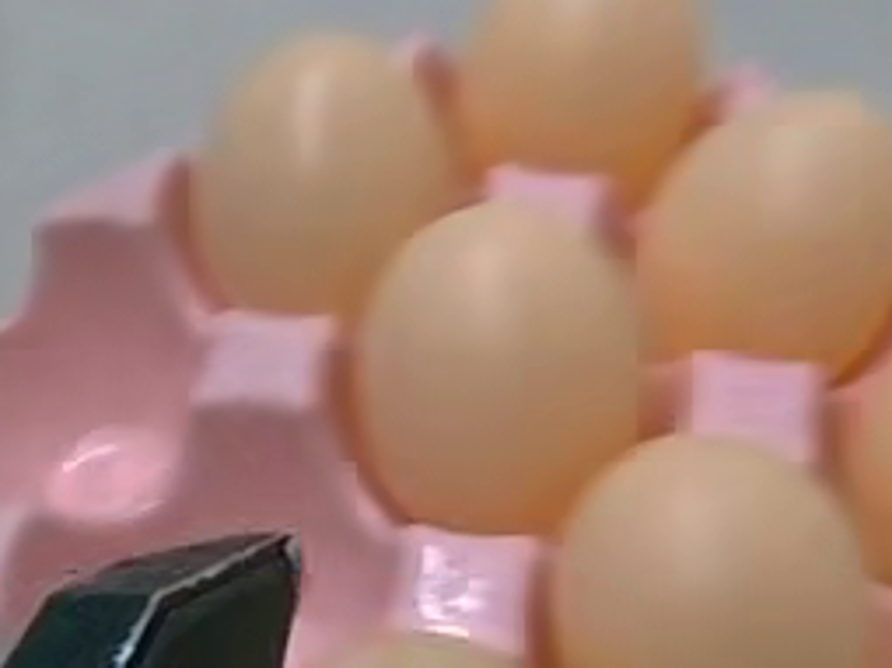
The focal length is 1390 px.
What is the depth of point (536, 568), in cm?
16.8
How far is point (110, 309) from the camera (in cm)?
20.3
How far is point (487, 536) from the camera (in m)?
0.171
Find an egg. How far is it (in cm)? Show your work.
Location: (711, 596)
Edges: (550, 629), (872, 629)
Apparent size = 872 - 550 = 322 px
True size ≈ 3.8 cm
Distance from the camera = focal length · true size / apparent size = 1390 · 3.8 / 322 = 16.4 cm
